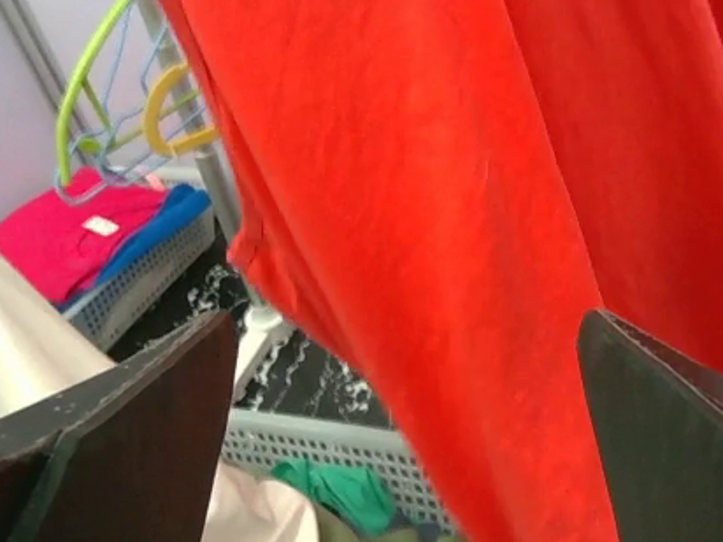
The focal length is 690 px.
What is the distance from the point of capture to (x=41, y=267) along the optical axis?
91.6 cm

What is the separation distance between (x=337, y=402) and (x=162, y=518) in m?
0.656

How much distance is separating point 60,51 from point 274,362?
0.593 m

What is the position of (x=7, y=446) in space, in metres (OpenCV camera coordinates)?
(-0.041, 0.020, 0.083)

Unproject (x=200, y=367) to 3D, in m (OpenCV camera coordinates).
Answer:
(-0.029, 0.018, 0.129)

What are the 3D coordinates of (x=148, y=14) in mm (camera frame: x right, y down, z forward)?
(-194, -234, 627)

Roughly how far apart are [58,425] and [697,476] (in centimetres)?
8.2

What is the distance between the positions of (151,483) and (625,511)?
0.256ft

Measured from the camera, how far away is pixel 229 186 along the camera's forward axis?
0.757 metres

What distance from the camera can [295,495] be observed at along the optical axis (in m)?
0.465

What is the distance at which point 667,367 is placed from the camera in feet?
0.338

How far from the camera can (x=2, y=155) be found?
1.019m

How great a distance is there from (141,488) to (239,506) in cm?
33.5

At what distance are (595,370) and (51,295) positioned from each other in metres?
0.846

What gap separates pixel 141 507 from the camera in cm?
10.3

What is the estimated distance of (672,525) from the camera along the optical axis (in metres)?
0.096

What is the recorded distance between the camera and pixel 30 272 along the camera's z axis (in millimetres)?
907

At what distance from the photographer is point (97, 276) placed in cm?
88.4
